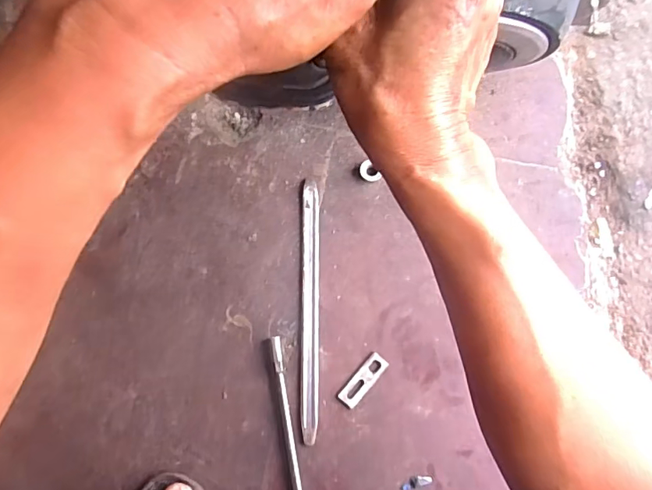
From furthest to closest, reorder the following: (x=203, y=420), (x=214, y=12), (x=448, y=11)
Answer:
(x=203, y=420), (x=448, y=11), (x=214, y=12)

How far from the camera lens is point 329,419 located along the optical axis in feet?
1.714

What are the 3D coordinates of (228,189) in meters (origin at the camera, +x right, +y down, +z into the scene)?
(-0.114, -0.065, 0.569)

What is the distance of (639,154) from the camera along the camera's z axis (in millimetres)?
584

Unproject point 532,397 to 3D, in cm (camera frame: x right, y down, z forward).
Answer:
(9.2, 6.8, 21.7)

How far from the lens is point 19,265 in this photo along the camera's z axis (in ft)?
0.459

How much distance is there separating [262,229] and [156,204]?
128 millimetres

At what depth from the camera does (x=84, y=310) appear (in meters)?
0.550

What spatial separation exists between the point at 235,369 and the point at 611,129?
52.6 cm

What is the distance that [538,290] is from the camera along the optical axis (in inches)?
8.92

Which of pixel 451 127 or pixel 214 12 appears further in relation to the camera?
pixel 451 127

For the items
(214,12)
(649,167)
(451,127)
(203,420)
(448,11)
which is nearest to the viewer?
(214,12)

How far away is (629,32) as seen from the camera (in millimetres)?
612

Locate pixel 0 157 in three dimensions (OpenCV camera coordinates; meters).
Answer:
(-0.087, -0.023, 0.130)

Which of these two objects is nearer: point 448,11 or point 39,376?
point 448,11

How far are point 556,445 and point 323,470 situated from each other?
1.157ft

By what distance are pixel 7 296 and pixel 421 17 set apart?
0.560 ft

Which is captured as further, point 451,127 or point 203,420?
point 203,420

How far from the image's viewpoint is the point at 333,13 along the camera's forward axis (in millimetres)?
154

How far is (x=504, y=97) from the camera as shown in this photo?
574mm

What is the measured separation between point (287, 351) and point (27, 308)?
1.311 feet

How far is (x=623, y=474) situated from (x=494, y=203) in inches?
5.02

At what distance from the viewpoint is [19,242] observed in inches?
5.37
